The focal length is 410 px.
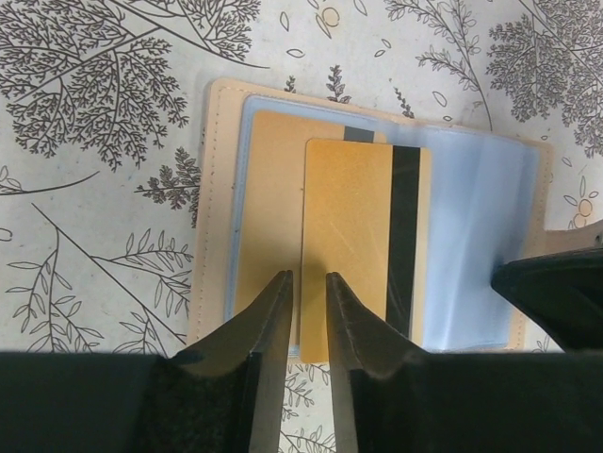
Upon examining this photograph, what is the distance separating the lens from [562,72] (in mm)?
197

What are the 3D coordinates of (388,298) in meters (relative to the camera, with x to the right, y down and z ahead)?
(0.036, 0.030, 0.167)

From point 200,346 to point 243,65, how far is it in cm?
10.9

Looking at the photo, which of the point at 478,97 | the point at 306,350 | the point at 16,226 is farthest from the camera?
the point at 478,97

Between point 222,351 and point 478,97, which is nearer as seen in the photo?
point 222,351

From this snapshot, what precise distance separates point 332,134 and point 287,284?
2.43 inches

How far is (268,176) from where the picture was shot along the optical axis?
0.15 m

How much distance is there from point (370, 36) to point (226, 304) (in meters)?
0.12

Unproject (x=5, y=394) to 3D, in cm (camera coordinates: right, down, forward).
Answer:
(-2.3, 1.3, 3.2)

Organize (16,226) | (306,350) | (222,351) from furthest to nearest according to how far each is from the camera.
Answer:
1. (306,350)
2. (16,226)
3. (222,351)

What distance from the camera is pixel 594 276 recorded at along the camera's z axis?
142mm

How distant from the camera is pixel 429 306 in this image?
0.17 meters

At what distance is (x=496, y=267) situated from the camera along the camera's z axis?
0.611 feet

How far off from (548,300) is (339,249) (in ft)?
0.29

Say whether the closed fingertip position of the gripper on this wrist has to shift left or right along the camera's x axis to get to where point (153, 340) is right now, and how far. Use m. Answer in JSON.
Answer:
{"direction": "left", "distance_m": 0.057}

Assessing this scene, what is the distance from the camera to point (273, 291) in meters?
0.12

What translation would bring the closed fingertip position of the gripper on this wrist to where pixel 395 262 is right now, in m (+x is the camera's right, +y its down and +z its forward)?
(0.036, -0.005, 0.018)

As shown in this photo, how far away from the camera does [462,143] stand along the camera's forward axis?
0.573ft

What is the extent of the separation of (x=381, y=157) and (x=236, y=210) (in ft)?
0.20

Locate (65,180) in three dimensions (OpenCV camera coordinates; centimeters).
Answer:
(-7.8, -1.5, 13.6)

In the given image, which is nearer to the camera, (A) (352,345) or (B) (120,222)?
(A) (352,345)

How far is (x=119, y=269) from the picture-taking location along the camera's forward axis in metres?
0.14

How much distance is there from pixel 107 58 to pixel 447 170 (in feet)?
0.45

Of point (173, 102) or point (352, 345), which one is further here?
point (173, 102)

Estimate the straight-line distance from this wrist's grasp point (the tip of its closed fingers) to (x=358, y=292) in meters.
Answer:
0.03

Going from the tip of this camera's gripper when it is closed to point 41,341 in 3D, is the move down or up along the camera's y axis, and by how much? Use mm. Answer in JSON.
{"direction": "down", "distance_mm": 18}

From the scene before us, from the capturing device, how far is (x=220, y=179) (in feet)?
0.47
